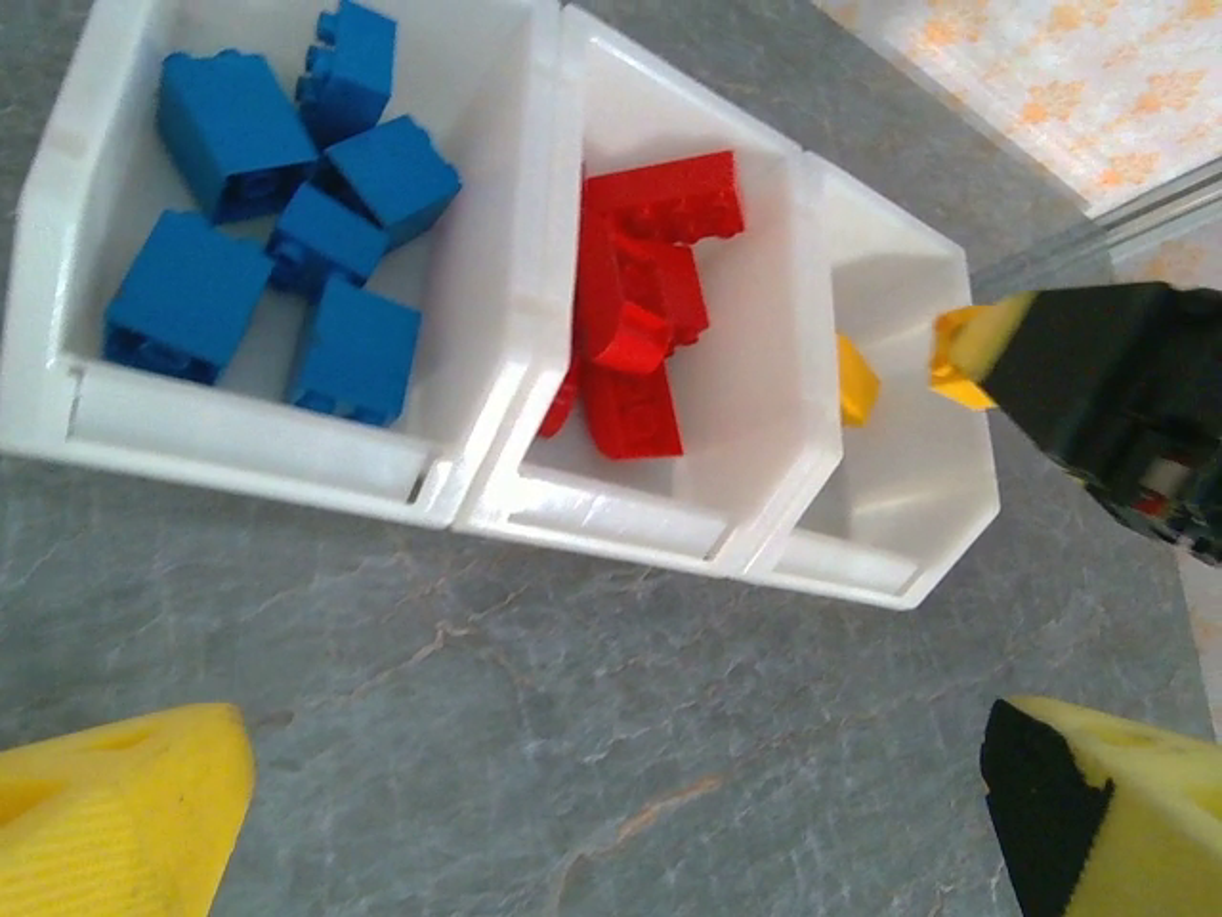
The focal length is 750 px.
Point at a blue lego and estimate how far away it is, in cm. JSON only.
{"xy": [239, 144], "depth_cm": 22.8}
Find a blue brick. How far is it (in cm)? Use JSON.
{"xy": [358, 342], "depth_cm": 23.4}
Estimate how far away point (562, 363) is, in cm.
21.9
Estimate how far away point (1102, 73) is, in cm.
62.1
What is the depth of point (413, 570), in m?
0.261
